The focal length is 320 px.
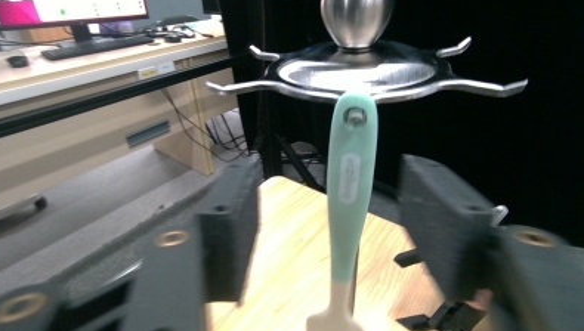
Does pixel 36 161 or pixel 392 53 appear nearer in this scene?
pixel 392 53

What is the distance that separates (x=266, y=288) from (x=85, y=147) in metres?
1.211

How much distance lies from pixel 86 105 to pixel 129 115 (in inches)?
19.46

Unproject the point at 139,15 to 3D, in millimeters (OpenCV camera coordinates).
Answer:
(-768, -758, 1616)

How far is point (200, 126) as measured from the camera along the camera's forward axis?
5.816 ft

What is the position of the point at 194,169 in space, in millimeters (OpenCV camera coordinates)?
(-598, 22, 1982)

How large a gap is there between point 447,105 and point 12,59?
67.97 inches

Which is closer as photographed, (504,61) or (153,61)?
(504,61)

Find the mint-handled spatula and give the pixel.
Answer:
(352,207)

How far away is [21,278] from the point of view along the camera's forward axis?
1321 millimetres

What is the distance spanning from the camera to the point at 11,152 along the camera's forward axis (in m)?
1.163

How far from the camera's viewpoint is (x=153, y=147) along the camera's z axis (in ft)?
7.319

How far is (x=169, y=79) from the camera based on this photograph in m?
1.161

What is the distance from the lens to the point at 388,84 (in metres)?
0.128

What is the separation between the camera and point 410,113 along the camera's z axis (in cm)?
138.3

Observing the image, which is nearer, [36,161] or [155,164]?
[36,161]

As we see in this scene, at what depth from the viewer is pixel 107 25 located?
1.693m

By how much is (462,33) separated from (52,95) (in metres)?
1.504
